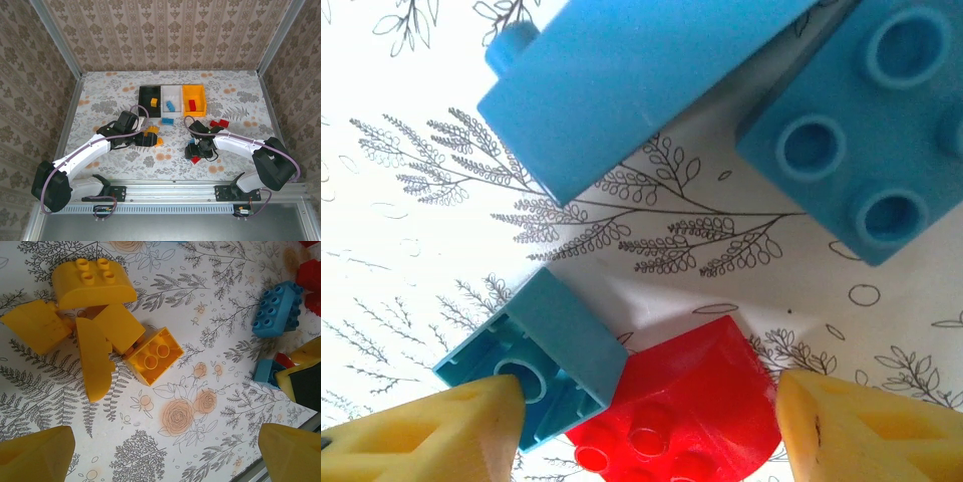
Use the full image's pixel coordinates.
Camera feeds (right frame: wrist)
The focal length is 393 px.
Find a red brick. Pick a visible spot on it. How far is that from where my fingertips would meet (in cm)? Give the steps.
Where the fingertips would meet: at (649, 390), depth ≈ 9.3 cm
Red brick: at (672, 417), depth ≈ 9.0 cm
Ahead = object depth − fingertip depth = 9.0 − 9.3 = -0.3 cm
Right of the fingertips ≈ 0.5 cm
Down from the fingertips ≈ 0.5 cm
Distance = √(ahead² + right² + down²) = √((-0.3)² + 0.5² + 0.5²) = 0.8 cm
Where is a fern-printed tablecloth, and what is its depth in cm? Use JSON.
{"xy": [441, 221], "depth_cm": 10.3}
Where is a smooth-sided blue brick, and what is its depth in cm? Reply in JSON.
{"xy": [622, 81], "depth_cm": 4.9}
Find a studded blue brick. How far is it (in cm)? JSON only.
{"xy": [868, 141], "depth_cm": 5.6}
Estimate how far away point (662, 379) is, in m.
0.090
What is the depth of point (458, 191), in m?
0.098
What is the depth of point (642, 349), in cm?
10.6
